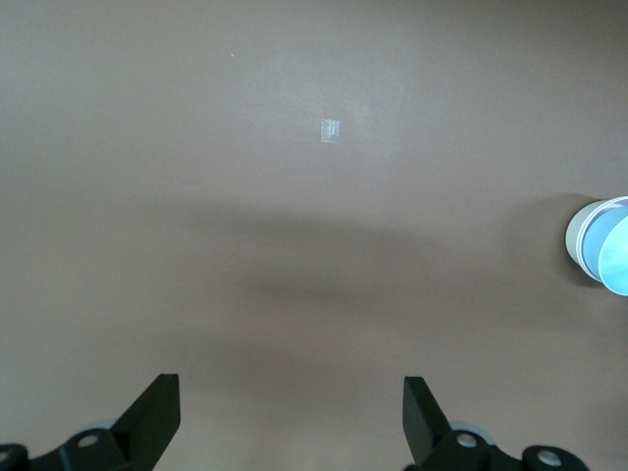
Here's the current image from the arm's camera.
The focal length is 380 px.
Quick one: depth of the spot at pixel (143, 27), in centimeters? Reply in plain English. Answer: In this image, the depth of the spot at pixel (143, 27) is roughly 48.2 cm.
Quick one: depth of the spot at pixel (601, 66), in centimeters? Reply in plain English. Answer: In this image, the depth of the spot at pixel (601, 66) is roughly 48.2 cm.
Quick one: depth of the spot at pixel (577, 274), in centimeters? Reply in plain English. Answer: In this image, the depth of the spot at pixel (577, 274) is roughly 54.6 cm.
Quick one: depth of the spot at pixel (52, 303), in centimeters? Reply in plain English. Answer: In this image, the depth of the spot at pixel (52, 303) is roughly 57.5 cm.
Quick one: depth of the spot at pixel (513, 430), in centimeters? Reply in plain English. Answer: In this image, the depth of the spot at pixel (513, 430) is roughly 60.0 cm.
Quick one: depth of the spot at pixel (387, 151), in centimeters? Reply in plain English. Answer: In this image, the depth of the spot at pixel (387, 151) is roughly 51.3 cm.
